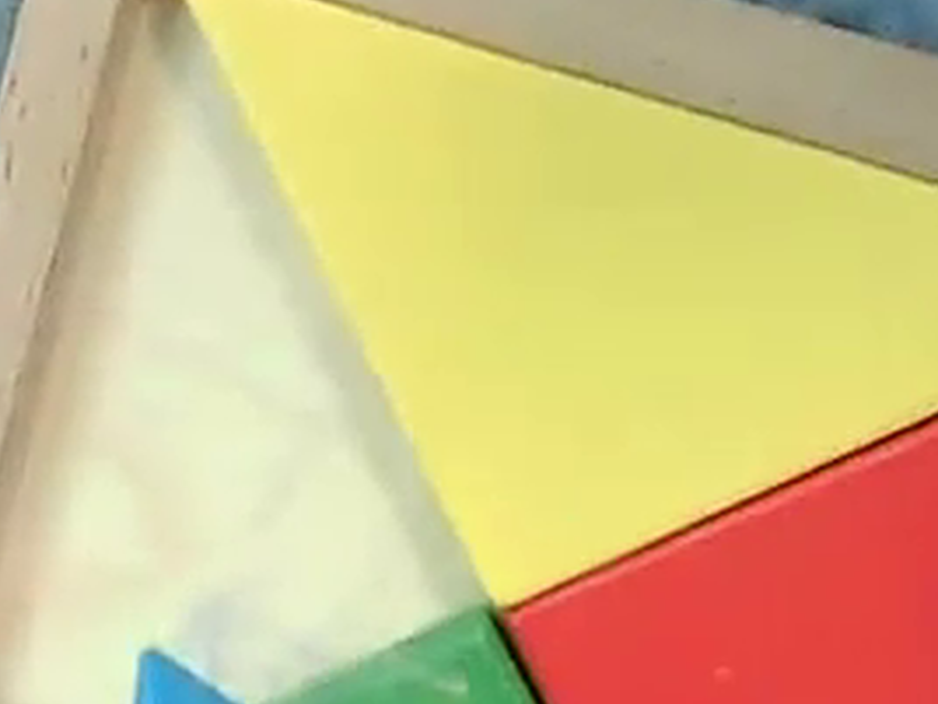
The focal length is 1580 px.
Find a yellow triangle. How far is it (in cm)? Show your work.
Location: (631, 306)
Edge pixels: (559, 578), (697, 115)
Apparent size = √((697 - 559)² + (578 - 115)²) = 483 px
Actual size ≈ 4.3 cm
Distance from the camera = focal length × actual size / apparent size = 1580 × 4.3 / 483 = 14.1 cm
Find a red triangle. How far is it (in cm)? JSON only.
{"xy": [792, 691], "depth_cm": 14.8}
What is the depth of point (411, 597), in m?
0.162
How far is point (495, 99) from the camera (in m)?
0.142
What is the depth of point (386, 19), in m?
0.143
